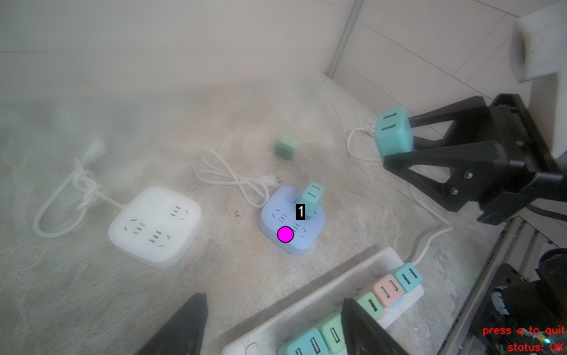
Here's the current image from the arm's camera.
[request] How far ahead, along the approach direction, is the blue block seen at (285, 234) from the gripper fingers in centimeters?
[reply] 18.8
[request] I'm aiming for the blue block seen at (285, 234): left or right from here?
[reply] right
